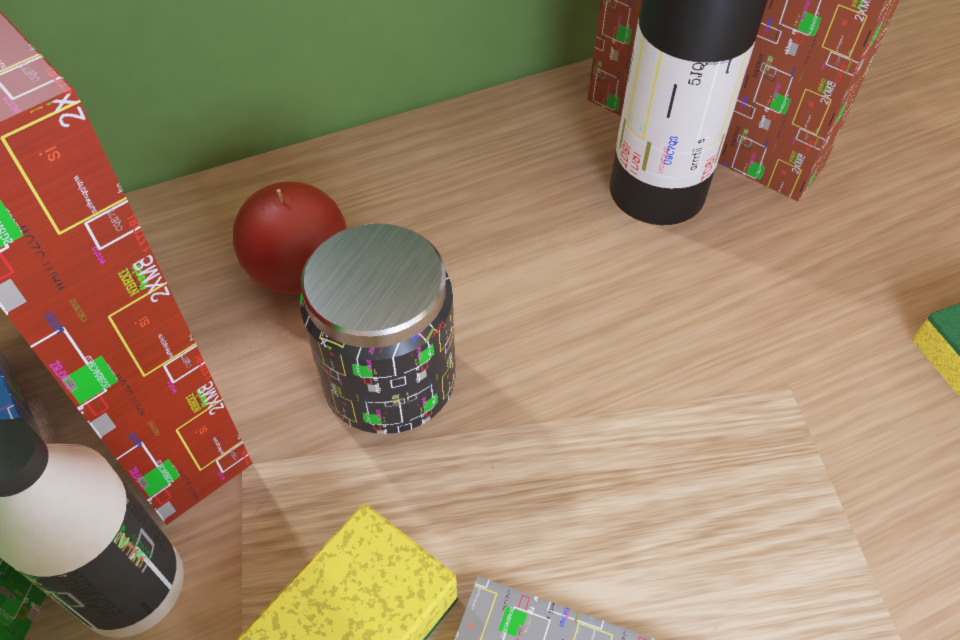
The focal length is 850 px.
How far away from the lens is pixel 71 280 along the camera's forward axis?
346 millimetres

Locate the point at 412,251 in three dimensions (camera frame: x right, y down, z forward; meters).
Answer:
(-0.039, -0.039, 0.489)

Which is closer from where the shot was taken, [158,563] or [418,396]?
[158,563]

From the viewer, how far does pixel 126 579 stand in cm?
42.6

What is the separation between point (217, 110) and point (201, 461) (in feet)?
0.962

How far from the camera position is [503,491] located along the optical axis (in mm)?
521

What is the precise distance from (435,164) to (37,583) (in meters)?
0.419

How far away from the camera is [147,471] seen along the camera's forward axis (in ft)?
1.513

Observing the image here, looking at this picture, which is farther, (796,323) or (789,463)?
(796,323)

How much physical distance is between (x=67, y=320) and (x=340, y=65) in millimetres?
374

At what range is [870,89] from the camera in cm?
74.6

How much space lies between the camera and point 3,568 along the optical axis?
1.446ft

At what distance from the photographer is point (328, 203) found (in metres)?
0.580

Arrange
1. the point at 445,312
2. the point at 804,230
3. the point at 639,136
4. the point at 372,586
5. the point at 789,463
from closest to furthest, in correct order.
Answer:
1. the point at 372,586
2. the point at 445,312
3. the point at 789,463
4. the point at 639,136
5. the point at 804,230

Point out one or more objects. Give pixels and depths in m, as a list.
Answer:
- jar (380, 326): 0.458 m

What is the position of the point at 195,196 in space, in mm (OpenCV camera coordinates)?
(-223, -97, 668)

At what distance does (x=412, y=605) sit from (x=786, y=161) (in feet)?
1.416

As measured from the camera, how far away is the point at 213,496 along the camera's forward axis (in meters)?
0.520
